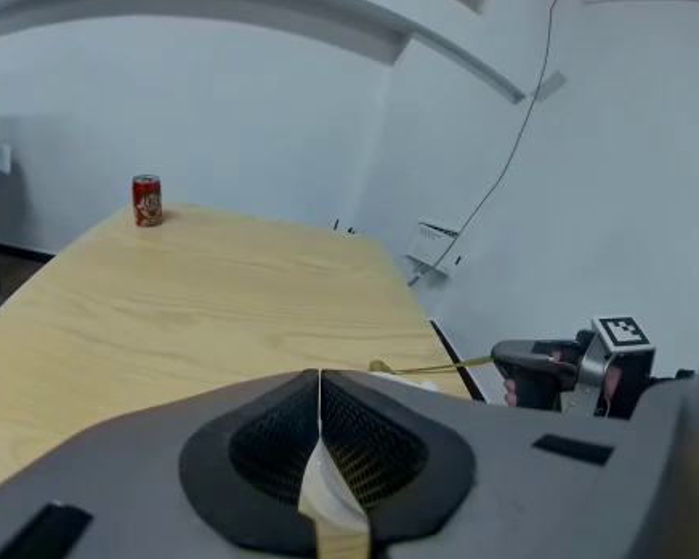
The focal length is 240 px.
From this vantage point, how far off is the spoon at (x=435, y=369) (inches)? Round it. Maybe 12 in.
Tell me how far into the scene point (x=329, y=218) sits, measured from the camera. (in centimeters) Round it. I'd estimate 114 cm.
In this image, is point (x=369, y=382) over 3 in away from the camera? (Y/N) Y.
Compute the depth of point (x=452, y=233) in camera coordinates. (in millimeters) Around 1264 mm.
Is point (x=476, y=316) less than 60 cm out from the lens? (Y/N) N.
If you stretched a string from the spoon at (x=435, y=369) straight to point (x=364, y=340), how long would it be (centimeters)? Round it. It comes to 10 cm.
